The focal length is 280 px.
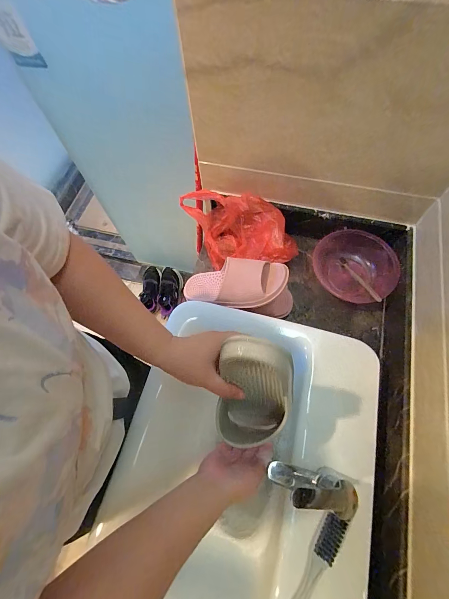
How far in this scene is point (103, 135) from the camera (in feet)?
2.694

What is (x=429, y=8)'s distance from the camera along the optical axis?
0.360 m

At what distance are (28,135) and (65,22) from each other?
0.459 m

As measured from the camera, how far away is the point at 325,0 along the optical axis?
14.36 inches

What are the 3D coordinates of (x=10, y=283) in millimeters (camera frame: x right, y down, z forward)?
(-158, -12, 206)

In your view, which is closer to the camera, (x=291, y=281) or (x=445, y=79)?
(x=445, y=79)

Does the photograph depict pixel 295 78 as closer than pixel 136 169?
Yes

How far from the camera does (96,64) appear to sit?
58.7 cm

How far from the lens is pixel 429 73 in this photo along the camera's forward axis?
42.5cm

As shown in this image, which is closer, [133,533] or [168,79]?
[133,533]

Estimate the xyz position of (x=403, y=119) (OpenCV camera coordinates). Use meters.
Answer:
(0.316, -0.318, 0.491)

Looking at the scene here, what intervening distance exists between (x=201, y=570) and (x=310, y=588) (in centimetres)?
19.6

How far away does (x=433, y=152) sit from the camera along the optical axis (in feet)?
1.725

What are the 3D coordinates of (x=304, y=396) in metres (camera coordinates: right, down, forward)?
(0.152, 0.183, 0.527)

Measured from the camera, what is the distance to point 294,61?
43.8 centimetres

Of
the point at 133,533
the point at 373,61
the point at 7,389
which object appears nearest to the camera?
the point at 7,389

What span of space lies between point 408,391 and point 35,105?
3.677ft

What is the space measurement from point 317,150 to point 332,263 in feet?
0.963

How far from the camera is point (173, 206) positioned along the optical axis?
1.262 meters

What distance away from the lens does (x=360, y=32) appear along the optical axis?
38.9cm

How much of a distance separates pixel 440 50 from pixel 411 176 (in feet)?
0.709

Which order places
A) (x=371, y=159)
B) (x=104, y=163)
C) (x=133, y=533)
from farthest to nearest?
(x=104, y=163)
(x=371, y=159)
(x=133, y=533)

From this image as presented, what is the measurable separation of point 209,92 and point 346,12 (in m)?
0.241
